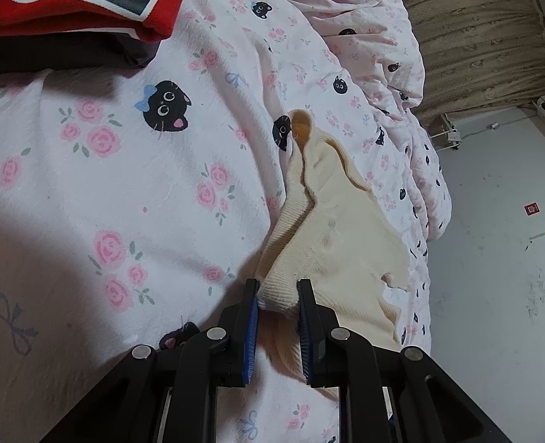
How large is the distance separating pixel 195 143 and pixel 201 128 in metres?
0.011

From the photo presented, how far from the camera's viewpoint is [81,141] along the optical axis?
0.237ft

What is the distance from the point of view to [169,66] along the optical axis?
0.379 feet

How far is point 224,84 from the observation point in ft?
0.443

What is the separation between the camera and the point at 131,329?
0.071m

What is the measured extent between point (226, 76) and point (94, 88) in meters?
0.082

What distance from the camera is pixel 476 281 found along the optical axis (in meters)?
1.126

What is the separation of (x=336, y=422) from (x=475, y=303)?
1.563m

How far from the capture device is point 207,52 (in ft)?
0.428

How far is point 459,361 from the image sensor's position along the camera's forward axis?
0.940m

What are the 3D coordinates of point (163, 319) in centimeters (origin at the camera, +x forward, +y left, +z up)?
(8.2, 4.2, -3.8)

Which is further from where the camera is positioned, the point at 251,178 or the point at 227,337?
the point at 251,178

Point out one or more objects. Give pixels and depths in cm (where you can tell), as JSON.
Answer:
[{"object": "beige curtain", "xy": [473, 22]}, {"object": "cream sweater", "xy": [337, 242]}, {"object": "pink floral bedsheet", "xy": [94, 178], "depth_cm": 7.5}]

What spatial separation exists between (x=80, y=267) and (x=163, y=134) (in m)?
0.072

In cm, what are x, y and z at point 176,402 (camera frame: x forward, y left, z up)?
(4.6, 2.5, -4.6)

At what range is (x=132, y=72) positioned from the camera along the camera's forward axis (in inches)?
3.87

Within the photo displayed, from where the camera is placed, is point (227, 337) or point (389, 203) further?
point (389, 203)
